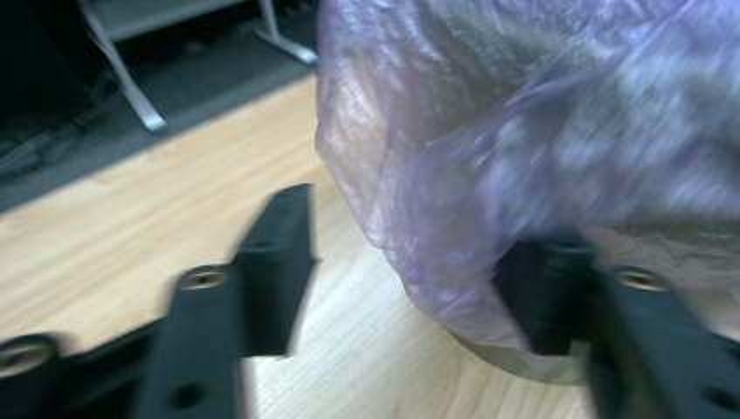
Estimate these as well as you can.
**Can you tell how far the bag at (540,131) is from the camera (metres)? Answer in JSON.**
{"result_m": 0.080}

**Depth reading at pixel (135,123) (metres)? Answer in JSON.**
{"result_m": 1.540}

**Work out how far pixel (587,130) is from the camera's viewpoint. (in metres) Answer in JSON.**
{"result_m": 0.078}

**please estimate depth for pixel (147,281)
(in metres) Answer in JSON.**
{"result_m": 0.277}

